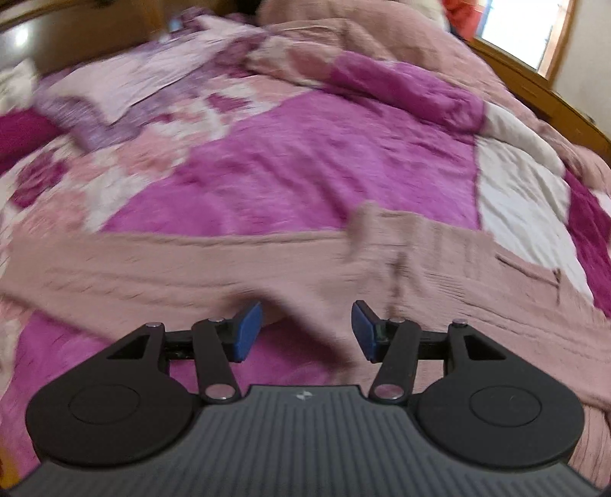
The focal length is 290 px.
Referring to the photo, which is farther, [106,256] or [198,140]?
[198,140]

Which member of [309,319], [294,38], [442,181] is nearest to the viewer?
[309,319]

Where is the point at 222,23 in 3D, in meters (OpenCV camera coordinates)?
(-0.339, -0.878, 0.875)

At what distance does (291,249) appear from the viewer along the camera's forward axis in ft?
0.897

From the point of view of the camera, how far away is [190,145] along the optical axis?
37.5cm

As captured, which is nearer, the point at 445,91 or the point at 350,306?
the point at 350,306

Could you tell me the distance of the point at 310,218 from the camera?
31.7 centimetres

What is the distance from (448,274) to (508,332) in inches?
3.86

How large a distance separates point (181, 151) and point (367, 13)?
3.129 feet

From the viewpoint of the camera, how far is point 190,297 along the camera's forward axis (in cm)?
21.7

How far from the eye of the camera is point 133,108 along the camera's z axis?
1.332 feet

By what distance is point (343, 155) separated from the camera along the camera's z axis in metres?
0.410

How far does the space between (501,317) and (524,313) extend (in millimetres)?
54

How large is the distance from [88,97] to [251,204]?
0.369 metres

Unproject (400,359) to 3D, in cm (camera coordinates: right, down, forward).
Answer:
(2.7, 3.4, 7.3)

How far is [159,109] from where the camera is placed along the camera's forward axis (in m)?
0.434

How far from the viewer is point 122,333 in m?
0.179

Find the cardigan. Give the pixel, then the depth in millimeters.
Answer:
(439, 267), 289 millimeters
